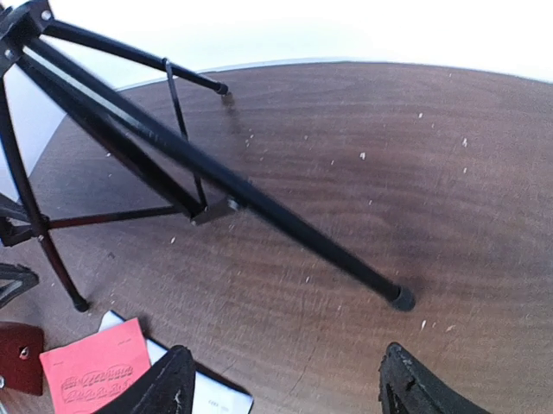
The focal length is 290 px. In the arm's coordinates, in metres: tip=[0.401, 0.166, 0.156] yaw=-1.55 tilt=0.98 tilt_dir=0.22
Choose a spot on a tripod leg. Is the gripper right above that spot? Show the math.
Tripod leg: at (39, 224)
Going straight down, the gripper lands at: (338, 359)
Gap right in the image ≈ -0.239 m
Gap up in the image ≈ 0.093 m
Image right, in the arm's axes = (cos(yaw), sin(yaw)) = (cos(-1.55), sin(-1.55)) = (0.021, -1.000)
Image up, in the arm's axes = (-sin(yaw), cos(yaw)) = (1.000, 0.021)
Move = gap right × image right + gap up × image up = -0.239 × (0.021, -1.000) + 0.093 × (1.000, 0.021) = (0.088, 0.241) m
Goal = tip + move = (0.401, 0.166) + (0.088, 0.241) = (0.489, 0.407) m
Length of the move = √(0.088² + 0.241²) = 0.257 m
Lined up (within 0.02 m)? 0.257 ≥ 0.02, so no
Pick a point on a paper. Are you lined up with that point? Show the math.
Paper: at (89, 371)
Going straight down, the gripper lands at: (338, 359)
Gap right in the image ≈ -0.291 m
Gap up in the image ≈ -0.036 m
Image right, in the arm's axes = (cos(yaw), sin(yaw)) = (cos(-1.55), sin(-1.55)) = (0.021, -1.000)
Image up, in the arm's axes = (-sin(yaw), cos(yaw)) = (1.000, 0.021)
Move = gap right × image right + gap up × image up = -0.291 × (0.021, -1.000) + (-0.036) × (1.000, 0.021) = (-0.042, 0.290) m
Goal = tip + move = (0.401, 0.166) + (-0.042, 0.290) = (0.359, 0.456) m
Length of the move = √((-0.042)² + 0.290²) = 0.293 m
Lined up (within 0.02 m)? 0.293 ≥ 0.02, so no
